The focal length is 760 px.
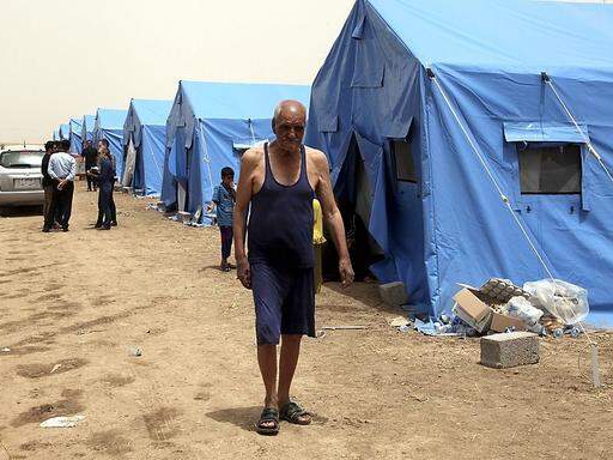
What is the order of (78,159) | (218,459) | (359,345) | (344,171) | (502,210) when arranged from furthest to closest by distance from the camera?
(78,159), (344,171), (502,210), (359,345), (218,459)

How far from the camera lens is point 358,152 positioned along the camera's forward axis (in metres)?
10.7

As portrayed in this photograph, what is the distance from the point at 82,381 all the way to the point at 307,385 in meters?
1.68

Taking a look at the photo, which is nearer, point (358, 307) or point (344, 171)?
point (358, 307)

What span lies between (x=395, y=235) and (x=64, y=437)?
5652mm

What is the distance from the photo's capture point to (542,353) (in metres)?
6.75

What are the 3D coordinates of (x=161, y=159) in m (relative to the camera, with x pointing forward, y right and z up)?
(24.68, -4.72, 2.27)

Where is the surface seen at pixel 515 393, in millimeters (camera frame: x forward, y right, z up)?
(5588, 1518, -1188)

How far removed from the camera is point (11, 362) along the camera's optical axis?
6.19 meters

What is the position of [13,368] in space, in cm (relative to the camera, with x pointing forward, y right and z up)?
(602, -233, -110)

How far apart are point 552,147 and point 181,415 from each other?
5342 millimetres

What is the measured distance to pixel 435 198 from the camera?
8.04 metres

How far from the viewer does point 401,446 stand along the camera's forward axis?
176 inches

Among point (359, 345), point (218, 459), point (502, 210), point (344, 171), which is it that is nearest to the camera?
point (218, 459)

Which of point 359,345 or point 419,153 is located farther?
point 419,153

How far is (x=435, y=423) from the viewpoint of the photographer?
4888 mm

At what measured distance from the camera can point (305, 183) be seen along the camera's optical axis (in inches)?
181

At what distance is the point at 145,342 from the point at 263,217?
9.46 ft

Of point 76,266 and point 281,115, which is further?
point 76,266

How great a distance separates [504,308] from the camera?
24.5 feet

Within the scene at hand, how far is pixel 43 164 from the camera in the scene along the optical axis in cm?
1488

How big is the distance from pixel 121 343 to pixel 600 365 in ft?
13.6

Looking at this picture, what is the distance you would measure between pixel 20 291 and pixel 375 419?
5866 millimetres
